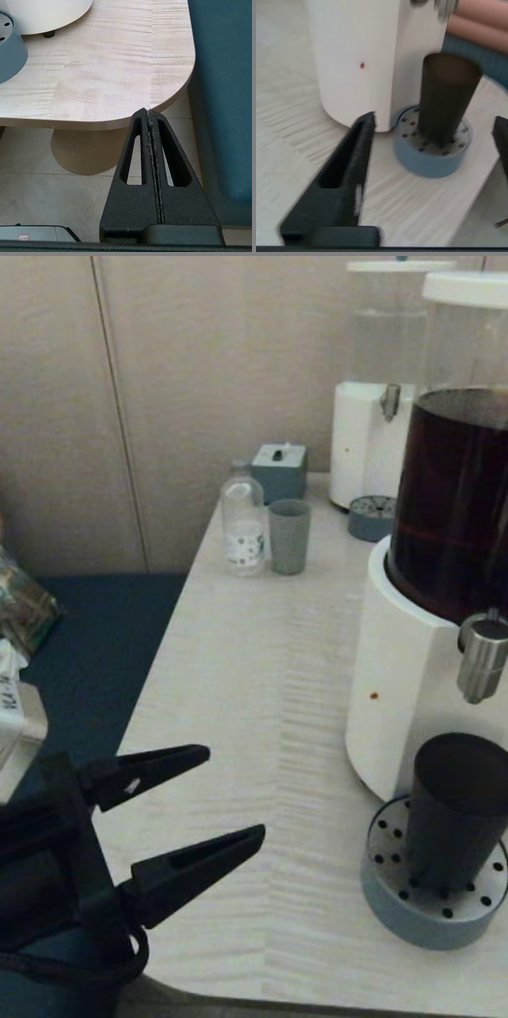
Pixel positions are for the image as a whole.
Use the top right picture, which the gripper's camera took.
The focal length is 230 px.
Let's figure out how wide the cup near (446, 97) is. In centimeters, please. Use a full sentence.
Edge to edge, the cup near (446, 97) spans 6.4 cm.
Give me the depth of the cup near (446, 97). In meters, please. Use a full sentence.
The z-distance from the camera to the cup near (446, 97) is 0.278 m.
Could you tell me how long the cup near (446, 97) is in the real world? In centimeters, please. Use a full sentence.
At full length, the cup near (446, 97) measures close to 12.3 cm.
